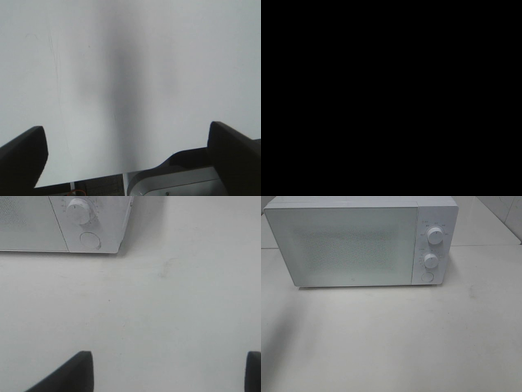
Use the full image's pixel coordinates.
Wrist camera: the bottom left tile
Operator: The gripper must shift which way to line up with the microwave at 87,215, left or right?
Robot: left
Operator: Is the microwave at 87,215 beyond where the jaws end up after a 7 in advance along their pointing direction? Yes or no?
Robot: Yes
